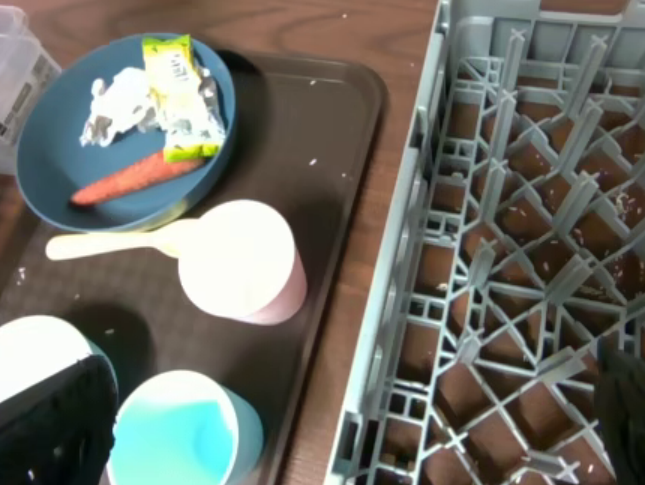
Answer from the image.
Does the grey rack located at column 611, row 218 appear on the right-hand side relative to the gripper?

yep

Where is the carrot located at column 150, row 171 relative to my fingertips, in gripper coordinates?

left by 0.168 metres, down by 0.066 metres, forward by 0.320 metres

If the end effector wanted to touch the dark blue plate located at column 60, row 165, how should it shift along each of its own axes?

left by 0.265 metres, down by 0.071 metres, forward by 0.352 metres

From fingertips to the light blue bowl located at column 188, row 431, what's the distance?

roughly 0.286 metres

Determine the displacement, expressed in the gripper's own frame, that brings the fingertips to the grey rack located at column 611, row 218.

right by 0.192 metres, down by 0.076 metres, forward by 0.249 metres

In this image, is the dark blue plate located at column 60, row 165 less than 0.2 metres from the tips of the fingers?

nope

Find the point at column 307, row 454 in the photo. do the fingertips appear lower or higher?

higher

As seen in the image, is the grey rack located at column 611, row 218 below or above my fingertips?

above

